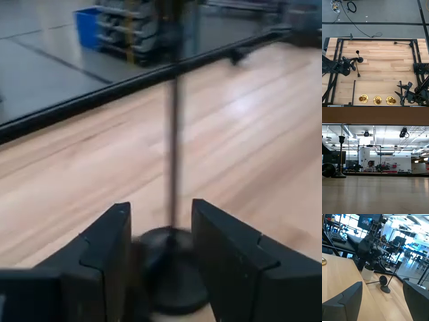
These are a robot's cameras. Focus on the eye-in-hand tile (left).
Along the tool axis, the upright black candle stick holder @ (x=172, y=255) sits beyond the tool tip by 0.079 m.
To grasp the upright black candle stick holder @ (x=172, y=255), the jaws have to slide right.
